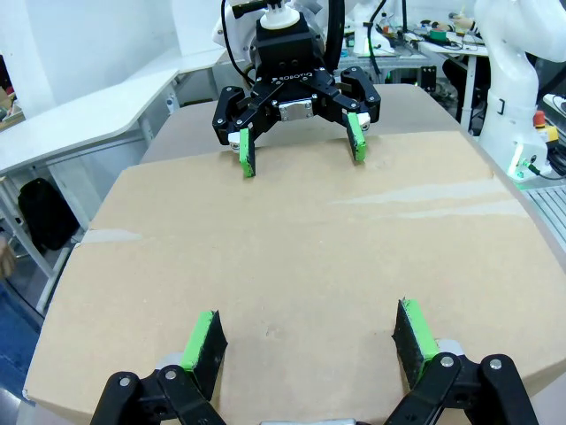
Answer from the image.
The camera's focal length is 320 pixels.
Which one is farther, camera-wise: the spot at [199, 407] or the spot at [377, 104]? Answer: The spot at [377, 104] is the more distant one.
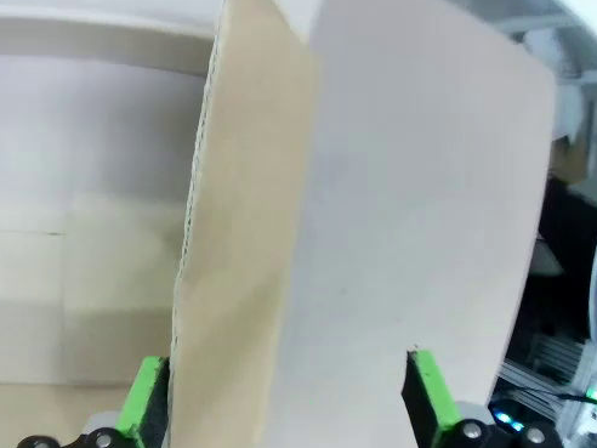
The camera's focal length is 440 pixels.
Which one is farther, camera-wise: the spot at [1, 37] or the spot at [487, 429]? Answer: The spot at [1, 37] is the more distant one.
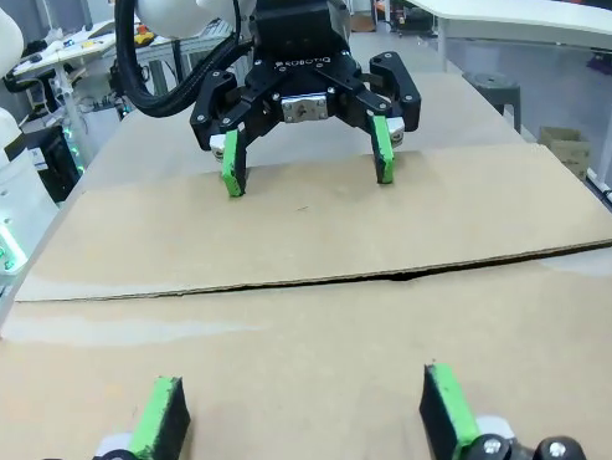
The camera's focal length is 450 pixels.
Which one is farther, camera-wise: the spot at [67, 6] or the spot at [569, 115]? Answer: The spot at [67, 6] is the more distant one.
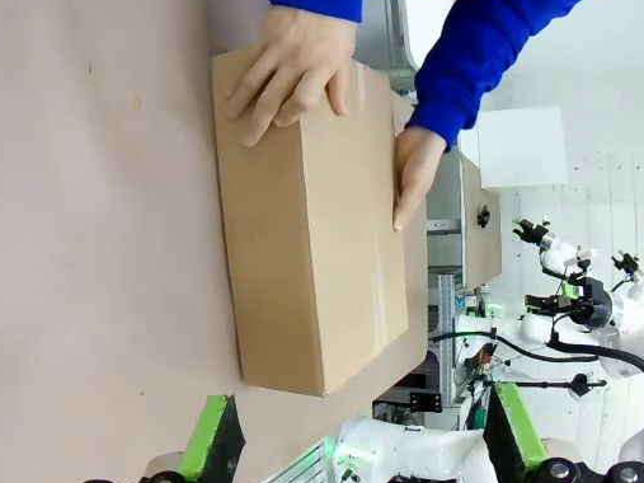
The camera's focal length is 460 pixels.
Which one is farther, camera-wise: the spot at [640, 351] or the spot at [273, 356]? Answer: The spot at [640, 351] is the more distant one.
